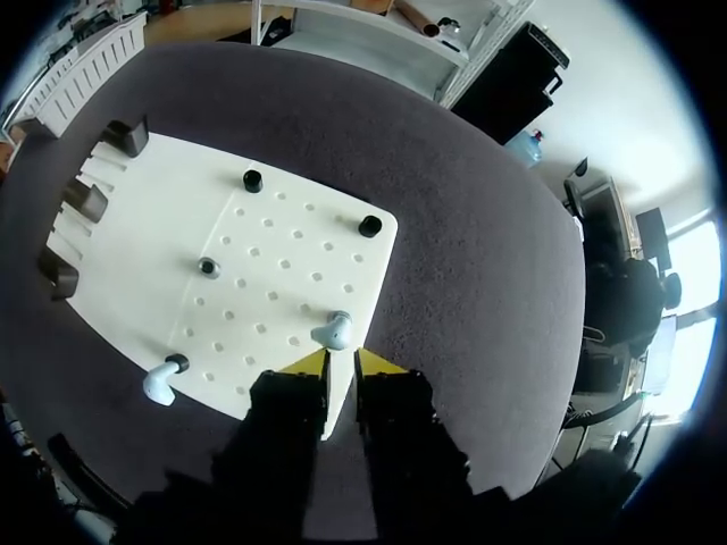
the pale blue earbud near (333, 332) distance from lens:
10.3 centimetres
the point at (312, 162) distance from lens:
16.5 centimetres
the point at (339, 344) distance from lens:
10.1 centimetres
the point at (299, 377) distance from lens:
7.8 centimetres
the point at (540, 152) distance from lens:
106.1 centimetres
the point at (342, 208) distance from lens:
15.6 centimetres
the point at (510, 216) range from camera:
21.4 centimetres
